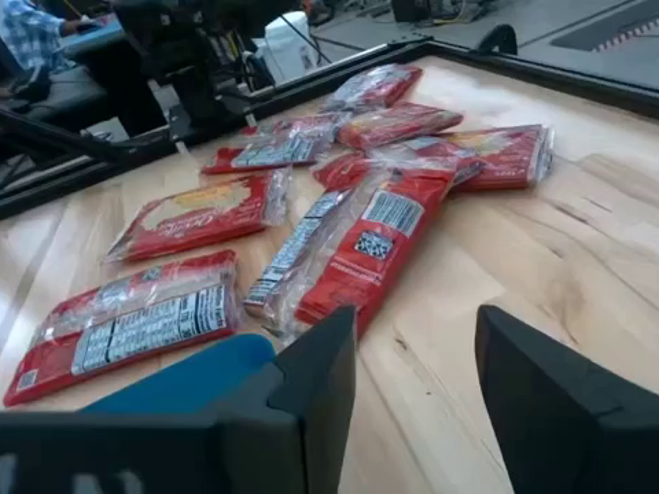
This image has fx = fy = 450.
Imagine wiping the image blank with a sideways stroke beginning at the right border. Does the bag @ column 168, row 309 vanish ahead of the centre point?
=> No
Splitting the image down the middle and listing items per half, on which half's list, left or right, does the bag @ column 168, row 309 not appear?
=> Right
